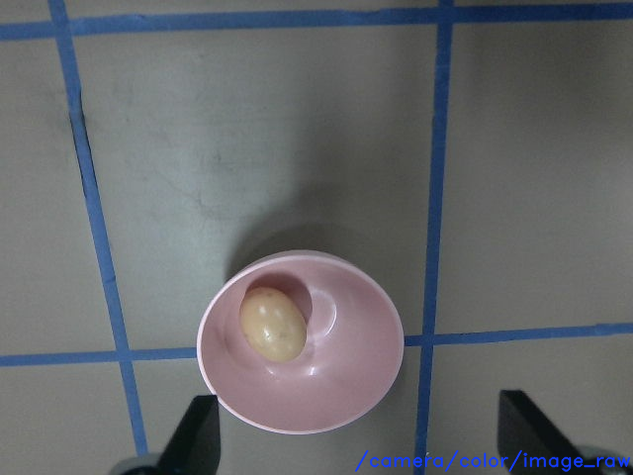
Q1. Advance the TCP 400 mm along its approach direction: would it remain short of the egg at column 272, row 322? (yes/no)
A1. no

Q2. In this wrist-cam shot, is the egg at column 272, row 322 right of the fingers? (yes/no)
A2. no

